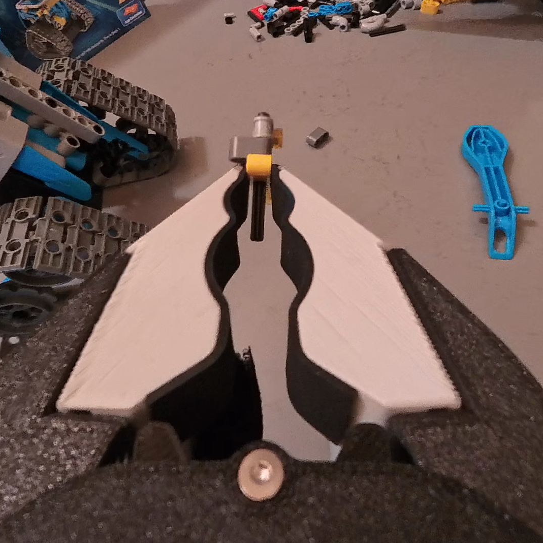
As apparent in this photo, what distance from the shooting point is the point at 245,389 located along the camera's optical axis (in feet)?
0.685

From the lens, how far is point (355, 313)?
0.268 feet

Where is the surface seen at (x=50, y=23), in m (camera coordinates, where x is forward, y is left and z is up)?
(0.336, 0.201, 0.227)

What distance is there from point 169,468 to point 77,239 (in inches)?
5.80

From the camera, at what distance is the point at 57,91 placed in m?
0.200

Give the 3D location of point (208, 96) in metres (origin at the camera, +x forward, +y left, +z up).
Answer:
(0.323, 0.054, 0.149)

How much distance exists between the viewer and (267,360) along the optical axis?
215 mm

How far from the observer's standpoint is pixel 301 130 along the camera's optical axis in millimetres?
290

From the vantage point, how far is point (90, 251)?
0.585ft

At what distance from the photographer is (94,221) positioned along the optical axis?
0.613 feet

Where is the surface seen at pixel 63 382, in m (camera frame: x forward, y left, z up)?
(0.069, 0.034, -0.017)

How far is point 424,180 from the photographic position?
255mm

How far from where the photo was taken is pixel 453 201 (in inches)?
9.61
